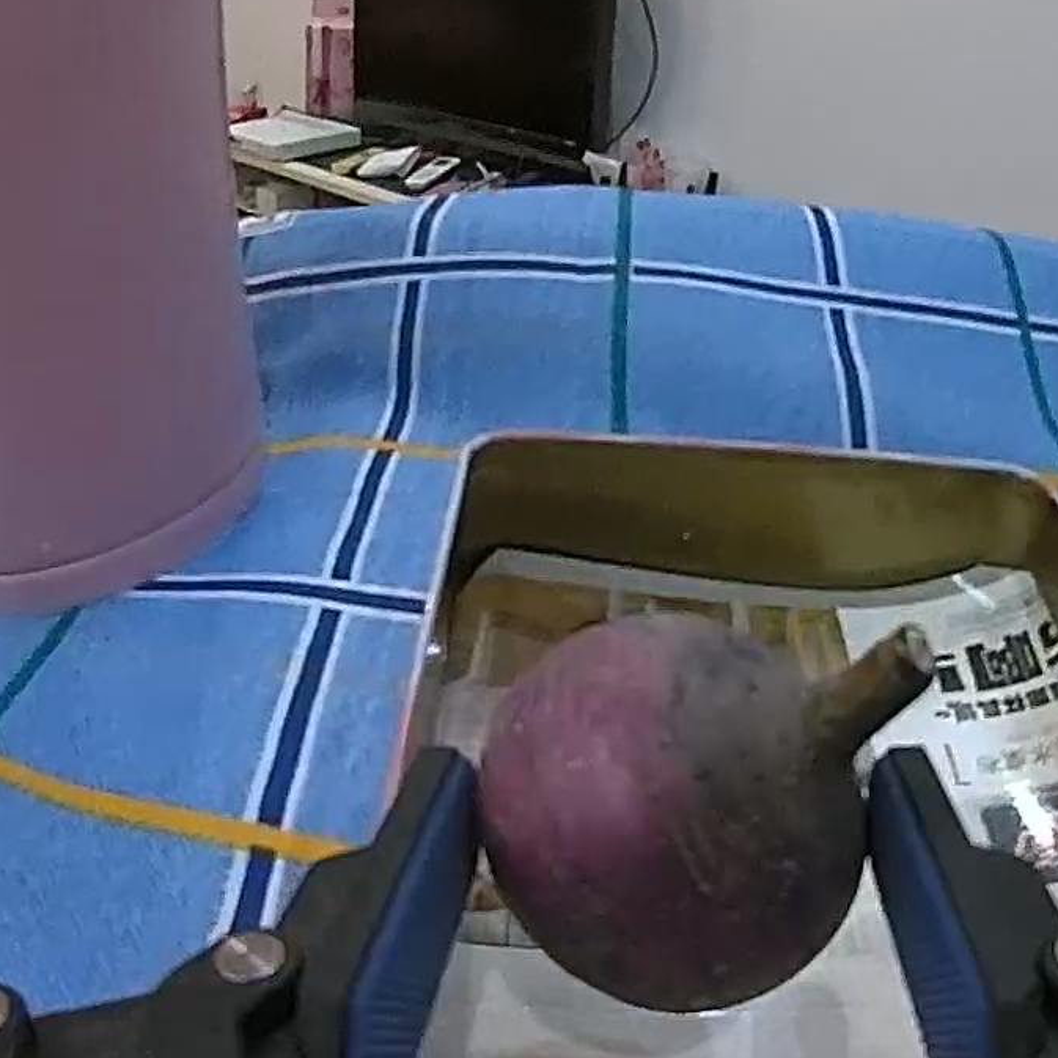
Query: Does the dark television near (484, 22) fall short of being as close to the camera as the purple round fruit near (668, 788)?
Result: Yes
Query: If a portrait-mode effect kept the foreground crisp and blurred the background, which of the purple round fruit near (668, 788) or the dark television near (484, 22) would end up blurrier?
Result: The dark television
Query: Camera's view: is rightward or leftward the way to push the purple round fruit near (668, 788) so it ends up touching the dark television near (484, 22)?
Result: Leftward
Query: Going sideways from the left border of the picture to the dark television near (484, 22), would the path cross the purple round fruit near (668, 788)'s horizontal position?
Result: No
